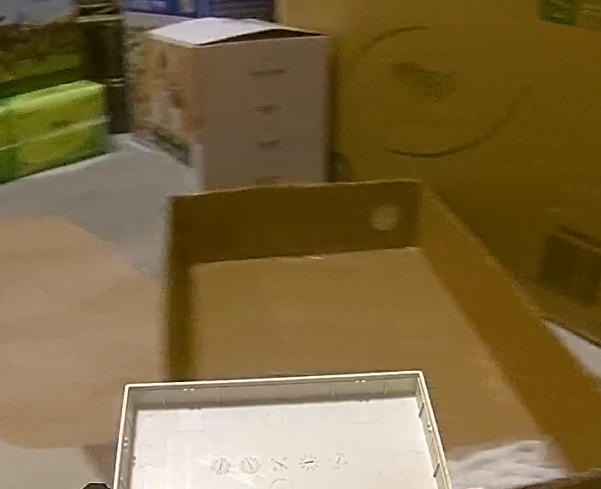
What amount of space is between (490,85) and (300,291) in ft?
0.707

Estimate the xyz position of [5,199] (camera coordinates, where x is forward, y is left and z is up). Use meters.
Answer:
(0.679, 0.338, 0.061)

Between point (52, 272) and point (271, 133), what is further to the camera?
point (271, 133)

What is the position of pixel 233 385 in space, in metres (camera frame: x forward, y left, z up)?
(0.154, 0.017, -0.035)

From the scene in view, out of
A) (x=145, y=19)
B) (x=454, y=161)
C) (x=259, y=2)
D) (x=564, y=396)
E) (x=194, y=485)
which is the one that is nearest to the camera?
(x=194, y=485)

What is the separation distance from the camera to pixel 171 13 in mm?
683

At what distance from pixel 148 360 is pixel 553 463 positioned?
0.870 feet

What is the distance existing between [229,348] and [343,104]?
274 millimetres

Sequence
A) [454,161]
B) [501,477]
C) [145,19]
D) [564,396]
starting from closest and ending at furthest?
[501,477], [564,396], [454,161], [145,19]

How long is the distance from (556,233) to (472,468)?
0.716ft

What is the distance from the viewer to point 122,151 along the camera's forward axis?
0.816m

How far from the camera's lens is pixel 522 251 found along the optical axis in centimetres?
47.3

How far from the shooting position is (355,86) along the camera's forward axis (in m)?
0.568

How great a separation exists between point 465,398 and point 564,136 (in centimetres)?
19.5

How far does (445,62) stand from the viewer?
18.85 inches

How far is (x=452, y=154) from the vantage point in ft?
1.643

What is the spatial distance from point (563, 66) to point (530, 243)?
5.43 inches

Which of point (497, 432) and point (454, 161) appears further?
point (454, 161)

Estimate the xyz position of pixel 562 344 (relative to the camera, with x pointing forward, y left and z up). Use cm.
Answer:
(32.6, -14.4, -5.1)

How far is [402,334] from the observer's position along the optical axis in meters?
0.441

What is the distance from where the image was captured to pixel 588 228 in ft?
1.379

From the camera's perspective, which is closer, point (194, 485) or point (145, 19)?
point (194, 485)

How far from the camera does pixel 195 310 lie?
46.6 centimetres
